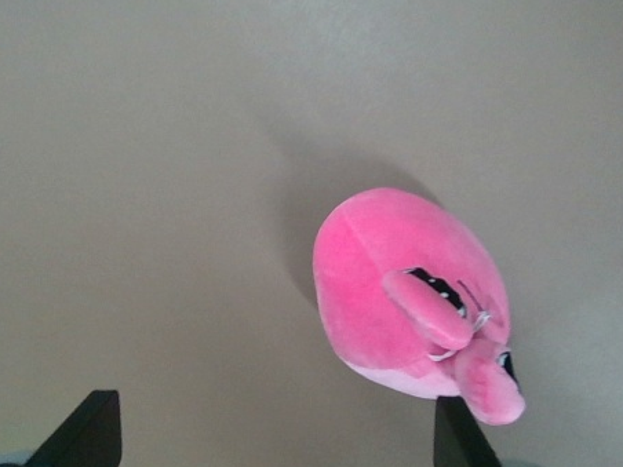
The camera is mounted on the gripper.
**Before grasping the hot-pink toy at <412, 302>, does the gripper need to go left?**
nope

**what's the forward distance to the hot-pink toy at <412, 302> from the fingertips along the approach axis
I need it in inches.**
6.4 in more.

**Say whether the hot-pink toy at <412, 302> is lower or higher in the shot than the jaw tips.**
In the shot, the hot-pink toy at <412, 302> appears higher than the jaw tips.

